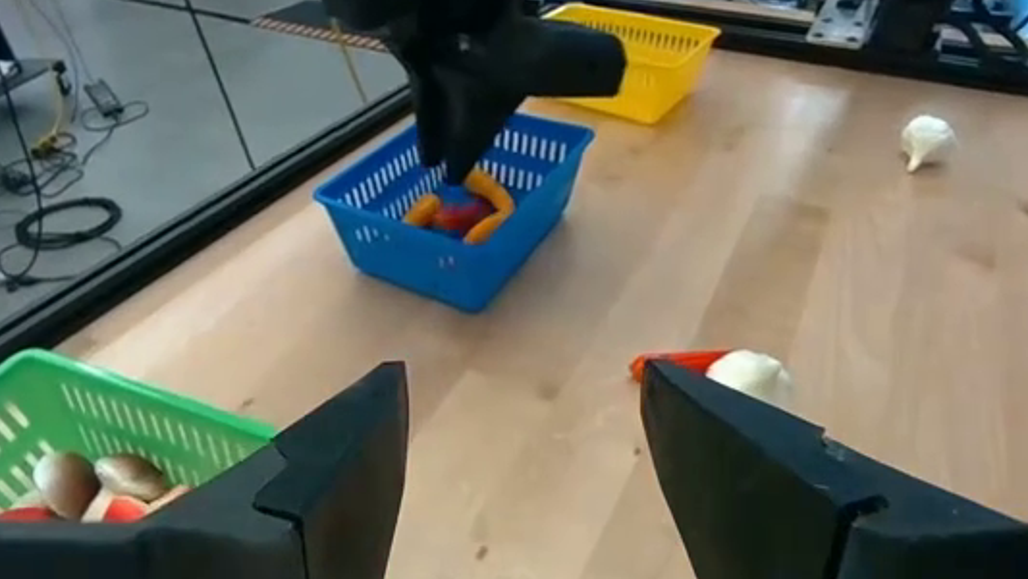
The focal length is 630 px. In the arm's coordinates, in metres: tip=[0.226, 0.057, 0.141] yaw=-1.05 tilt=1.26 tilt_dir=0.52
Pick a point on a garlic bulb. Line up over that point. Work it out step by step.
Garlic bulb: pixel (749, 375)
Where the gripper would land: below the image
Gap right in the image: about 0.117 m
Gap up in the image: about 0.122 m
Image right, in the arm's axes = (cos(yaw), sin(yaw)) = (cos(-1.05), sin(-1.05)) = (0.498, -0.867)
Image up, in the arm's axes = (-sin(yaw), cos(yaw)) = (0.867, 0.498)
Move = gap right * image right + gap up * image up = 0.117 * (0.498, -0.867) + 0.122 * (0.867, 0.498) = (0.164, -0.041) m
New position = tip + move = (0.226, 0.057) + (0.164, -0.041) = (0.390, 0.016) m
Length of the move = sqrt(0.164^2 + (-0.041)^2) = 0.169 m
Lined up before the move (within 0.02 m)? 0.169 >= 0.02, so no
